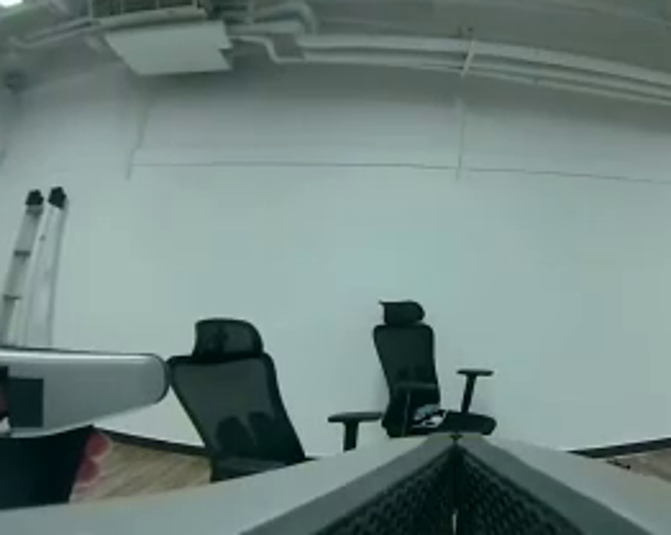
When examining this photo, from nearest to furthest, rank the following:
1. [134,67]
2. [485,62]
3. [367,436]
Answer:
[485,62] → [367,436] → [134,67]

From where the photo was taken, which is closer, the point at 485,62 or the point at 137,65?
the point at 485,62

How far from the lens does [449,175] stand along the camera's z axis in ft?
8.302

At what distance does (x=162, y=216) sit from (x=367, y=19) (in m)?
2.052

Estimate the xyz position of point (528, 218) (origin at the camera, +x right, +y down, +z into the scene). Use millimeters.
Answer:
(1304, -331, 2394)

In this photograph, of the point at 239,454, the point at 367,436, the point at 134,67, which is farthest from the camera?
the point at 134,67

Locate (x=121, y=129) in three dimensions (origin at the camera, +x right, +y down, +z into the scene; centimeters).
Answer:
(-180.0, -107.8, 308.2)

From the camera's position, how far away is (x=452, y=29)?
2.411m

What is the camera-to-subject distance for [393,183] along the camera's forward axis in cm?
259.6

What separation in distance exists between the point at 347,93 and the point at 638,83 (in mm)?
2158

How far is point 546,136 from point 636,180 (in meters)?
0.795

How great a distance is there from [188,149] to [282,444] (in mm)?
2244

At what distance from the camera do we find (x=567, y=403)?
2.225 meters

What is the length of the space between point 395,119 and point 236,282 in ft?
5.200

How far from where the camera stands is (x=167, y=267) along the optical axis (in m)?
2.850

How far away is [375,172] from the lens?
262.8 cm

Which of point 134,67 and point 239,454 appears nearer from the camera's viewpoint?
point 239,454

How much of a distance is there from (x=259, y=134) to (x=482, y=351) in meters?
2.193

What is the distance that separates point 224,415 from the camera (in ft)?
5.007

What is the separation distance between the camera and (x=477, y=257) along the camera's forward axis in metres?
2.439

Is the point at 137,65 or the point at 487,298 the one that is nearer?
the point at 487,298

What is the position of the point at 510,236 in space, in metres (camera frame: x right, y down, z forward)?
(1.166, -0.202, 2.408)

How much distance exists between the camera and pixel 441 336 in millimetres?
2439
